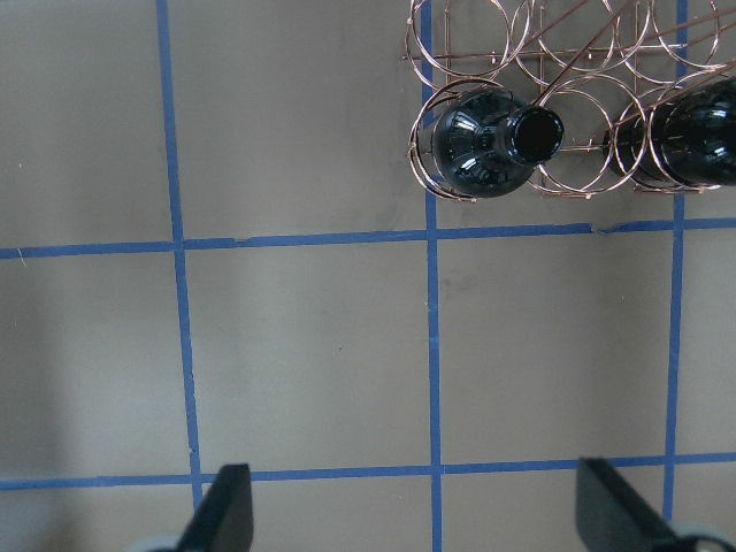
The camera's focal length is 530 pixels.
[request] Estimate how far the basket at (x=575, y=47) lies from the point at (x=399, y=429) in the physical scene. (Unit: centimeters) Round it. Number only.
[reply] 40
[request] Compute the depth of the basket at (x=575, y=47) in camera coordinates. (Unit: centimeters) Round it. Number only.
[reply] 50
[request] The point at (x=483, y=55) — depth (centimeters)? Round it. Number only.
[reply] 50
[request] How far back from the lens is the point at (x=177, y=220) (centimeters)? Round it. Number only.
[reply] 52
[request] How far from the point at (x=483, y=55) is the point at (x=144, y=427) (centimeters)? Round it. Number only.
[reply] 49
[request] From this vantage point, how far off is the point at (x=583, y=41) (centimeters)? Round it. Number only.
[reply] 50
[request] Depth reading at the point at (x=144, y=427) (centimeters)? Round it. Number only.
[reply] 54
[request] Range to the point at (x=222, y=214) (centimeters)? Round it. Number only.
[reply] 52
